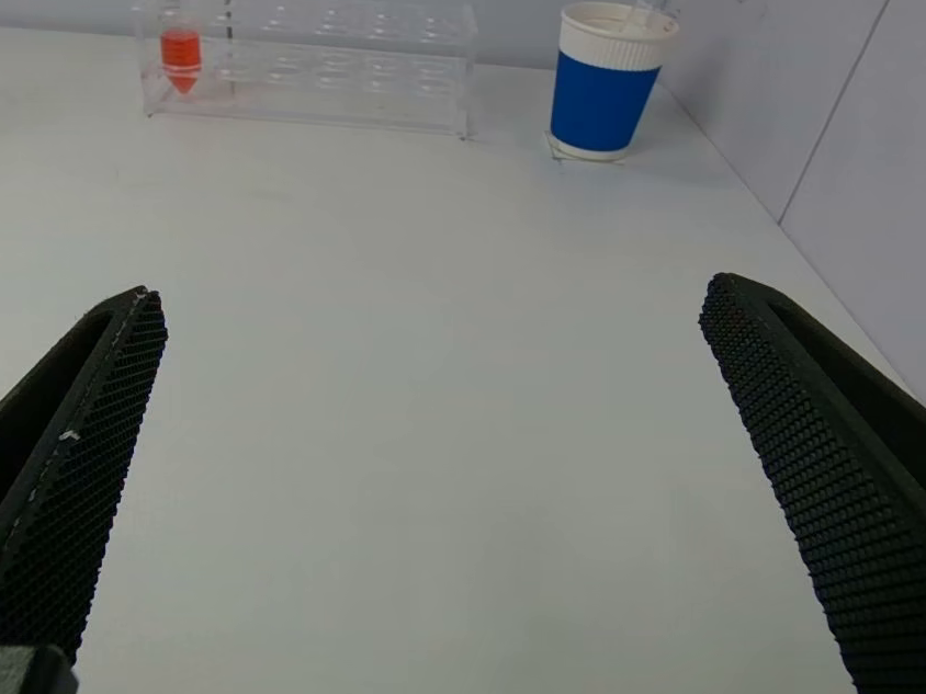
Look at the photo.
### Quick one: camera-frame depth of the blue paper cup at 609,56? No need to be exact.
46cm

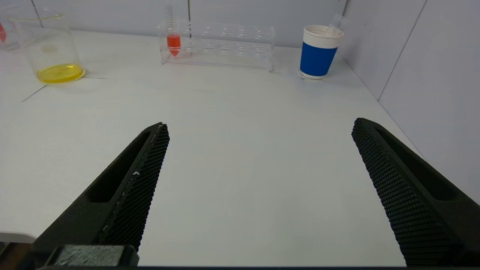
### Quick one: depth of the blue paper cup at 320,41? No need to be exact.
46cm

